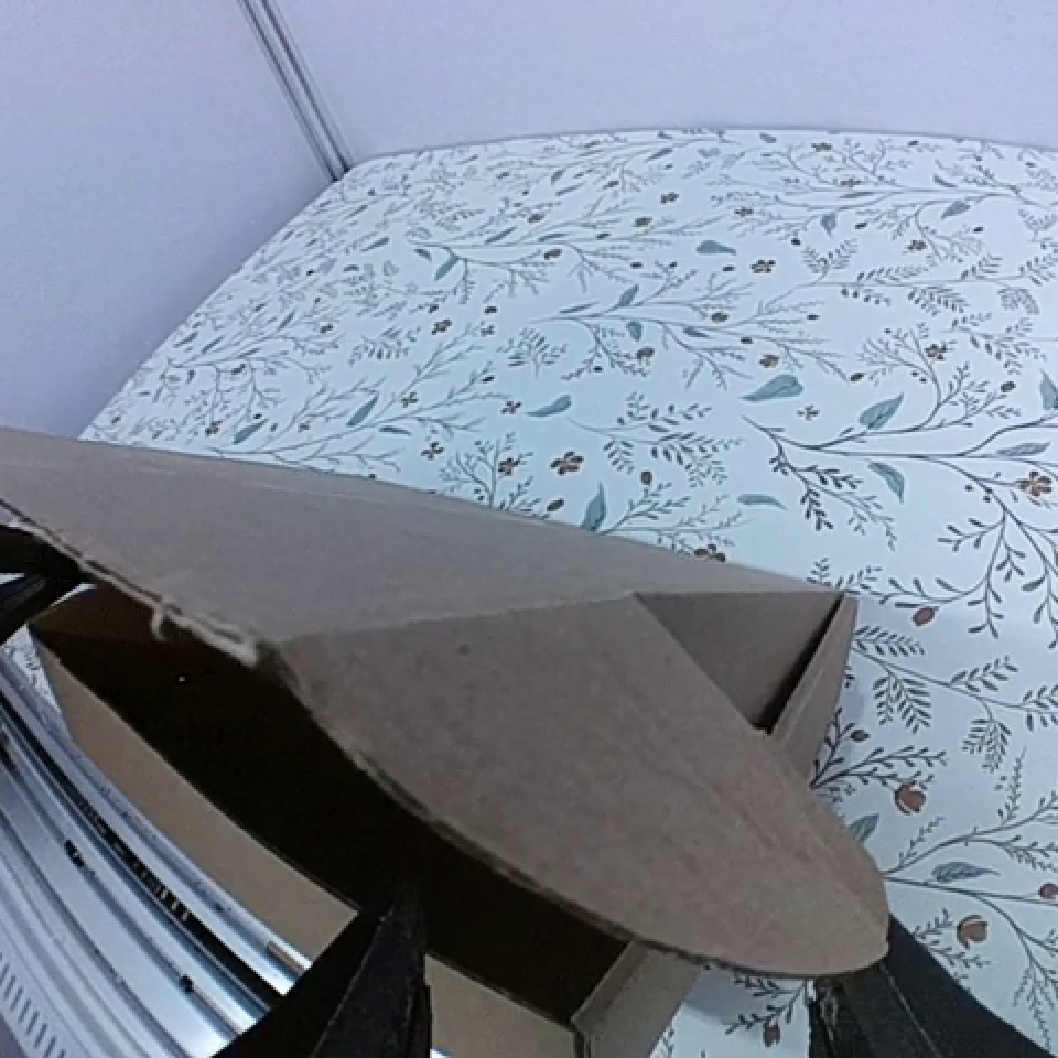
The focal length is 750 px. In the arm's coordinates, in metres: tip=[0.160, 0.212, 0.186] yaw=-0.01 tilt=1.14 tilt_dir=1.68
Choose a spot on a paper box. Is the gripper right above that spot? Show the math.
Paper box: pixel (536, 706)
Spot straight below the gripper: (616, 911)
Offset right in the image ≈ 0.002 m
Offset up in the image ≈ 0.014 m
Image right, in the arm's axes = (cos(yaw), sin(yaw)) = (cos(-0.01), sin(-0.01)) = (1.000, -0.010)
Image up, in the arm's axes = (-sin(yaw), cos(yaw)) = (0.010, 1.000)
Move = offset right × image right + offset up × image up = 0.002 × (1.000, -0.010) + 0.014 × (0.010, 1.000) = (0.002, 0.014) m
Goal = tip + move = (0.160, 0.212) + (0.002, 0.014) = (0.162, 0.226) m
Distance to move = √(0.002² + 0.014²) = 0.014 m
Lined up (within 0.02 m)? 0.014 < 0.02, so yes
